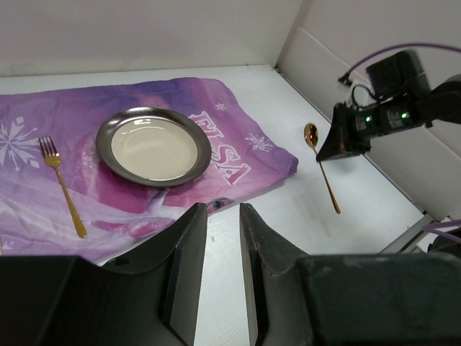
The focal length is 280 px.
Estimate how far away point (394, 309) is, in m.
0.030
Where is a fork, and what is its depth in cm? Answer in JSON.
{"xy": [50, 154], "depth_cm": 49.5}
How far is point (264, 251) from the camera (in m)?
0.081
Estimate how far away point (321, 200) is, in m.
0.647
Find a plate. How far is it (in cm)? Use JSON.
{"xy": [154, 147], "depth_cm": 57.7}
